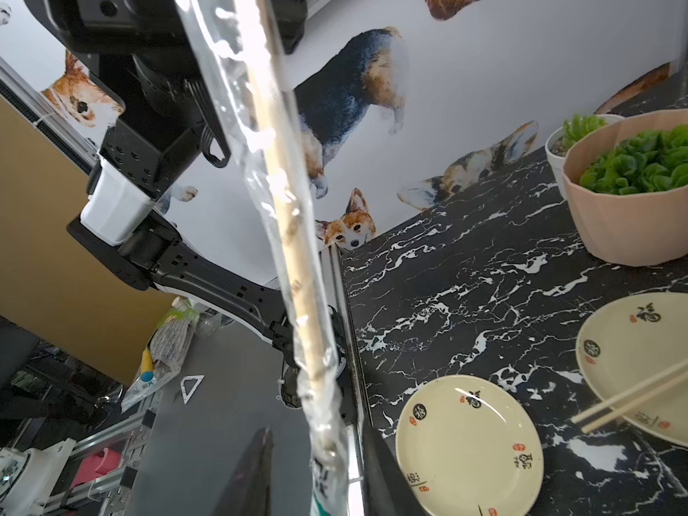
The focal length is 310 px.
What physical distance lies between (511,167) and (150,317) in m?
1.076

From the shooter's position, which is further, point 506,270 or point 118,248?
point 506,270

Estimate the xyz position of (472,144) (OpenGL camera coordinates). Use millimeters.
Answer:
(255, 215, -664)

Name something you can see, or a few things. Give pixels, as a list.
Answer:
- sticks [290, 233]

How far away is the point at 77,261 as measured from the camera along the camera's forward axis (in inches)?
32.17

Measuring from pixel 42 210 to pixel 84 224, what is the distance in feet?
2.051

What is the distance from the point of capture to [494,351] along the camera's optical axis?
42.0cm

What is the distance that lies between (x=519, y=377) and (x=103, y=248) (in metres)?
0.521

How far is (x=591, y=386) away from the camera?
0.336 m

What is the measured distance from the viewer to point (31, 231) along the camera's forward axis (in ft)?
2.462

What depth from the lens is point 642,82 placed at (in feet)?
2.103

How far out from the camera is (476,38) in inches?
21.83

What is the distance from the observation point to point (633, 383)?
33.4 centimetres

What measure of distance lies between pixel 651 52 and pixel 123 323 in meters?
1.433

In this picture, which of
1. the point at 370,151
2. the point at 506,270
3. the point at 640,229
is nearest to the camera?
the point at 640,229

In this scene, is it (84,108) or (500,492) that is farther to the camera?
(84,108)

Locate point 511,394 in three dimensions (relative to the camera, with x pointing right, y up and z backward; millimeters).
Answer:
(194, -150, -380)

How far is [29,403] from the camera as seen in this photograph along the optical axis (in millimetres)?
1945
